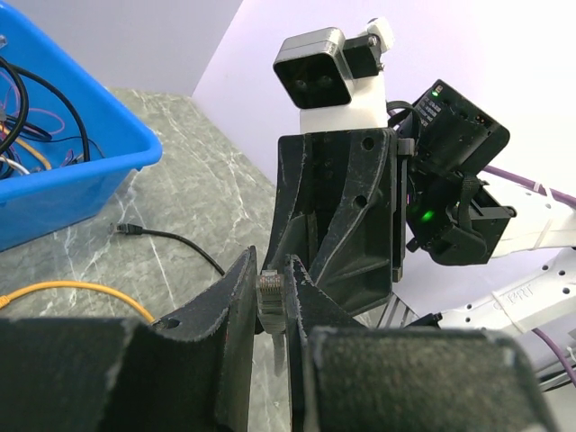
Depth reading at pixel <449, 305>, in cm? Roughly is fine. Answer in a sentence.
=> By my estimate, pixel <449, 305> is 76 centimetres from the camera.
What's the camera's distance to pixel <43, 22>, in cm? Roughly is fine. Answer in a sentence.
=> The range from the camera to pixel <43, 22> is 52 centimetres.
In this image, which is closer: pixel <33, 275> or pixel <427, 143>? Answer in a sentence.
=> Of pixel <33, 275> and pixel <427, 143>, the one in front from the camera's view is pixel <427, 143>.
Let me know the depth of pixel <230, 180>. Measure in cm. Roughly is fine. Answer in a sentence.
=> From the lens, pixel <230, 180> is about 73 centimetres away.
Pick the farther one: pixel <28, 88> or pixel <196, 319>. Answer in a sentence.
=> Of pixel <28, 88> and pixel <196, 319>, the one with the larger depth is pixel <28, 88>.
